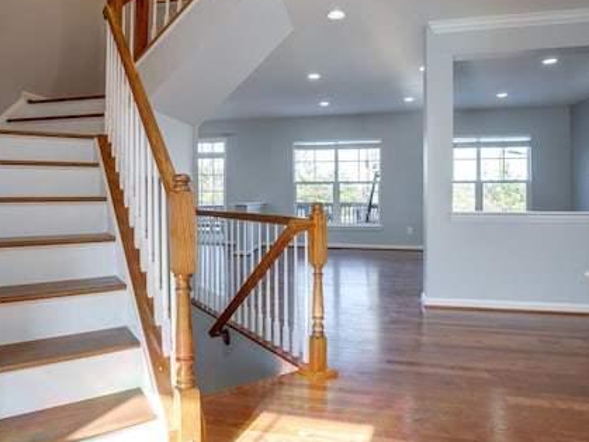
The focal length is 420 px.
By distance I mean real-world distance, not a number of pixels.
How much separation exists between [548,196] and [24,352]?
27.6ft

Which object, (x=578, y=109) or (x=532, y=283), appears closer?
(x=532, y=283)

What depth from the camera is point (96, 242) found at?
6.81ft

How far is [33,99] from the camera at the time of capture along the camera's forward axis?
348cm

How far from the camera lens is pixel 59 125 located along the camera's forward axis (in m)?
3.15

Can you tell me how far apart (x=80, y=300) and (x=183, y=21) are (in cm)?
234

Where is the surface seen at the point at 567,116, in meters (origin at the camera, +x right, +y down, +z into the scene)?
(4.79, -1.88, 7.73)

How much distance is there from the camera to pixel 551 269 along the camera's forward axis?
4.00 metres

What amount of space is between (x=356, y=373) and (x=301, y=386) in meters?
0.38

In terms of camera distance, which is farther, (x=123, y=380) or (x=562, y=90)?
(x=562, y=90)

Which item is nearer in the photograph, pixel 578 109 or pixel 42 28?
pixel 42 28

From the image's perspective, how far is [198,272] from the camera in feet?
13.6

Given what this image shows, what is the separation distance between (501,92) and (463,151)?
1.61 metres

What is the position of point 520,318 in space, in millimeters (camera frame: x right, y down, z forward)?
(1907, 814, 3817)

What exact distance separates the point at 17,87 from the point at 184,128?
5.19 feet

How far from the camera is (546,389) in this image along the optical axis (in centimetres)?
248

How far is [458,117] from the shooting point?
26.2 feet

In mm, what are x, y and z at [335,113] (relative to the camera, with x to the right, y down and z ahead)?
(774, -2121, 8147)

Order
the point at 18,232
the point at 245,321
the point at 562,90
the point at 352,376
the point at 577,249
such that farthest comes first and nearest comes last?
the point at 562,90 > the point at 577,249 > the point at 245,321 > the point at 352,376 > the point at 18,232

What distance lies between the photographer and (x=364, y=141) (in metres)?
8.37

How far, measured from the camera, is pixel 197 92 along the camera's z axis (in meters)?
3.85

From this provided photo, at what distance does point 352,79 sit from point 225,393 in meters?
4.60

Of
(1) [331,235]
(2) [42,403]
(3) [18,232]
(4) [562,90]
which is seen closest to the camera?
(2) [42,403]
